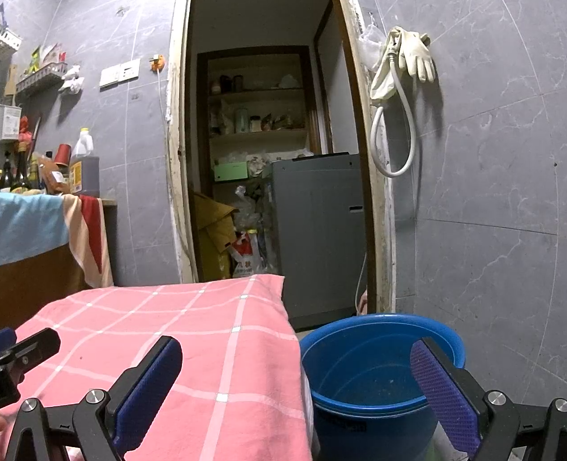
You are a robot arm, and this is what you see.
- How much distance separates the camera from the spot at 254,392, in metres? Use a full sentence.
- The photo places the spot at 254,392 at a depth of 0.216m.
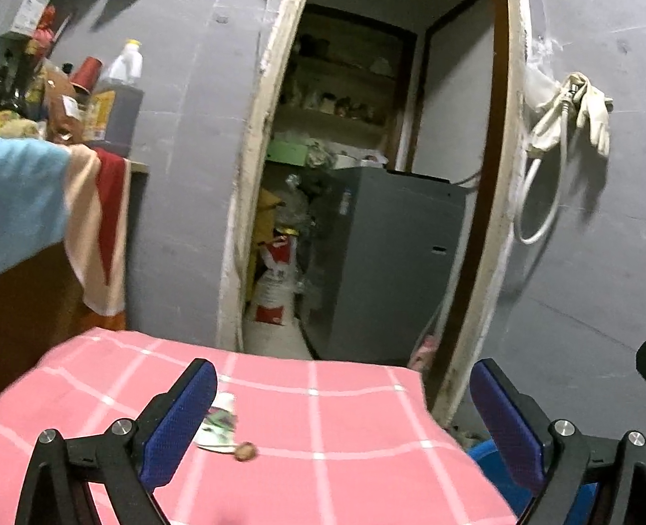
- How much distance separates the camera from the spot at 272,412, in metres? Use a full sentence.
- The photo places the spot at 272,412 at a depth of 0.294m.
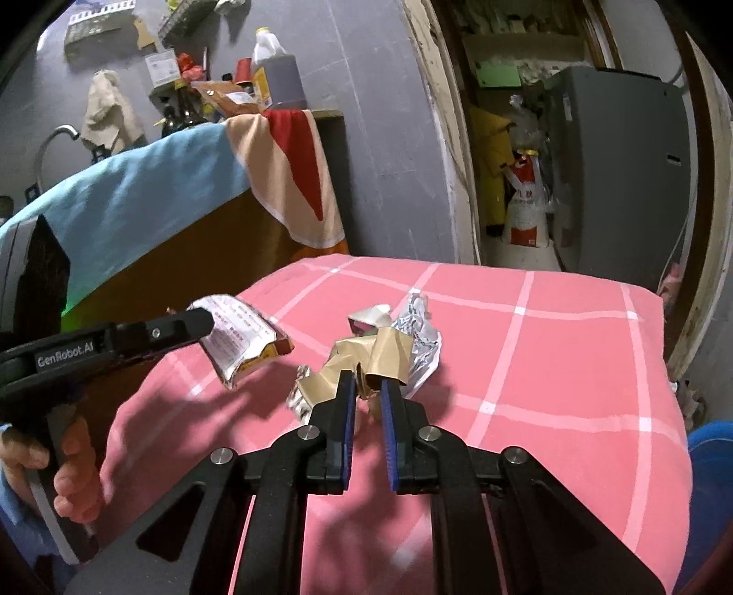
- How much distance separates the camera from the spot at 142,276, in metres? Use a full sentence.
- The photo places the spot at 142,276 at a depth of 0.252m.
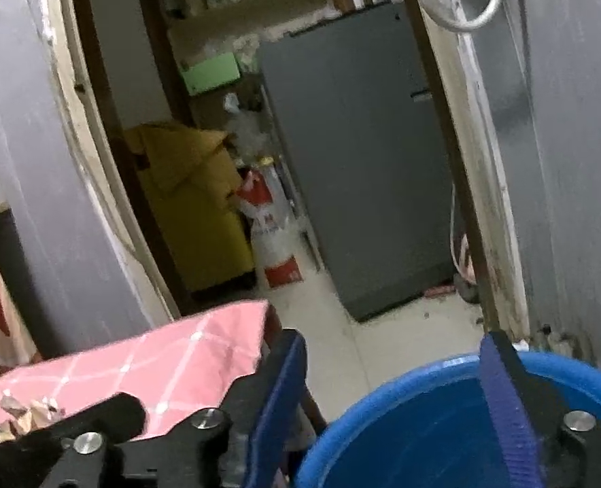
- How much distance separates the camera from the spot at 267,268, in metres? Use a full sentence.
- The photo places the spot at 267,268 at a depth of 1.739m.
